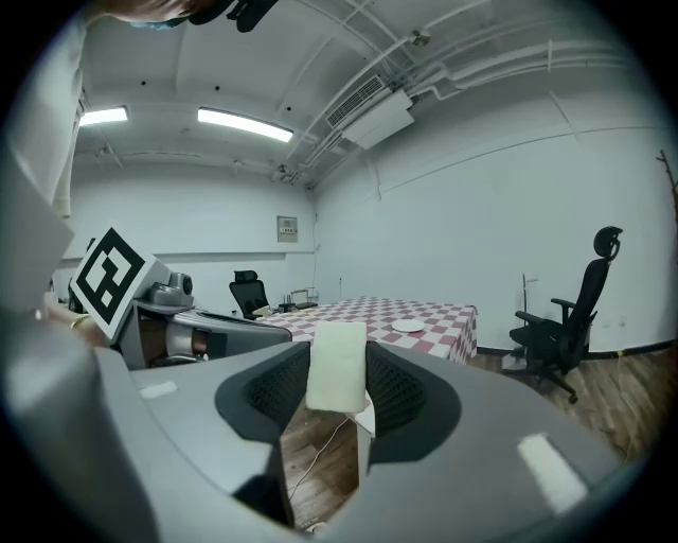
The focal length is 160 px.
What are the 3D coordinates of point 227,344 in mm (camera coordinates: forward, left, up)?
(106, 90, -62)

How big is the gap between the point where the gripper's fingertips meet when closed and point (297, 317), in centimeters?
96.1

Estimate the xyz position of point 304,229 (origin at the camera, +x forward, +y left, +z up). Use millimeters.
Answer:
(3429, 777, 832)

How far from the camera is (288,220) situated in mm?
3215

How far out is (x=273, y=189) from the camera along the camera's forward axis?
300.8cm

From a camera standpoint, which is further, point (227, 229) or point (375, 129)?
point (227, 229)

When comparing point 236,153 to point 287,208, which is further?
point 287,208

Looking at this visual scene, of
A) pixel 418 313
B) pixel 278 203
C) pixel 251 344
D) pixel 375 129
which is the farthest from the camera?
pixel 278 203

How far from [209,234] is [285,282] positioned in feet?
5.522

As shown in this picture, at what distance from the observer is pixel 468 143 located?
1.233 metres

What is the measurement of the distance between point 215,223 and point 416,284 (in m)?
3.321

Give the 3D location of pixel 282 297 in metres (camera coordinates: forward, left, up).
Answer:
(3.126, 1.171, -0.612)

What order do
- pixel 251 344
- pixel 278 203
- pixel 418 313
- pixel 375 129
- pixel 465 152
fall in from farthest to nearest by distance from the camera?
1. pixel 278 203
2. pixel 375 129
3. pixel 465 152
4. pixel 418 313
5. pixel 251 344

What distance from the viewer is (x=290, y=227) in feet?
10.639

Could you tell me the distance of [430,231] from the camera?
1716 mm

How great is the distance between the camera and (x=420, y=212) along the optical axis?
1799 millimetres

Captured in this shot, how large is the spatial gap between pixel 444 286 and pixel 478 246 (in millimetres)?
566

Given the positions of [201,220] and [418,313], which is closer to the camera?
[418,313]

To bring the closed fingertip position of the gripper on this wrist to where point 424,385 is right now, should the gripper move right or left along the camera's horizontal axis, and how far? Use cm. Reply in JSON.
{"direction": "right", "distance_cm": 4.2}

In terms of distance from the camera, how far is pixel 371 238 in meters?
2.404

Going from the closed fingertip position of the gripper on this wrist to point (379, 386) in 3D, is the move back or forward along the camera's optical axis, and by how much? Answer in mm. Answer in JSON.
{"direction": "back", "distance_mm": 28}

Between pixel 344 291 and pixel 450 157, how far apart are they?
2.550m

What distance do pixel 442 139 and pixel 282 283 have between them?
350.6cm

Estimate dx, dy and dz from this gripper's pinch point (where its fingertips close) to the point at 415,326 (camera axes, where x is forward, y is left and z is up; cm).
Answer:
(56.8, -35.6, -21.8)

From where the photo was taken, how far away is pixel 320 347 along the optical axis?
96mm

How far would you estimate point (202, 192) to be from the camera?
2172 mm

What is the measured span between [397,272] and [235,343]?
84.58 inches
